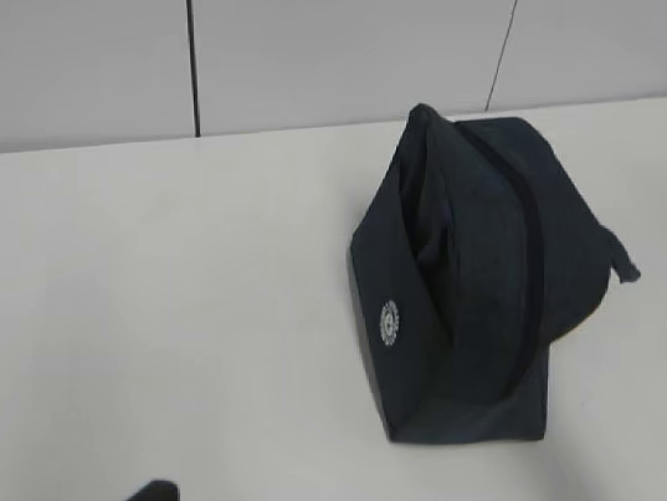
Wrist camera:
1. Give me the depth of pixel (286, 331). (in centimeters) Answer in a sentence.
Pixel (286, 331) is at a depth of 40.5 centimeters.
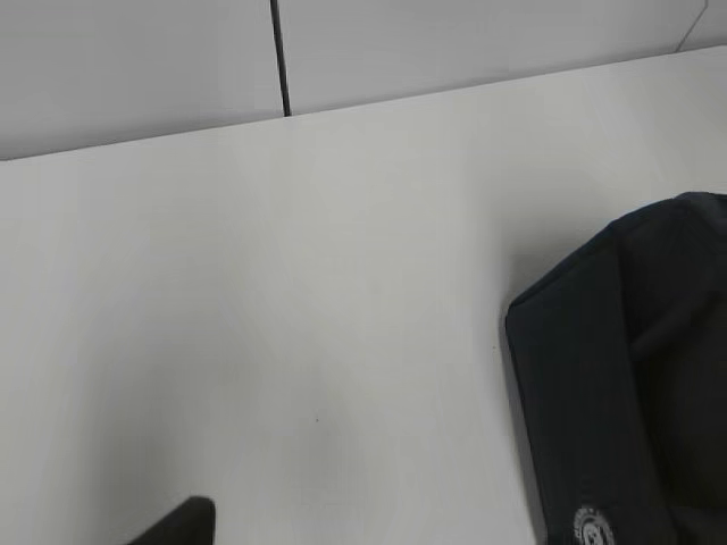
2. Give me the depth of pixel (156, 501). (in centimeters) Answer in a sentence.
Pixel (156, 501) is at a depth of 38.8 centimeters.
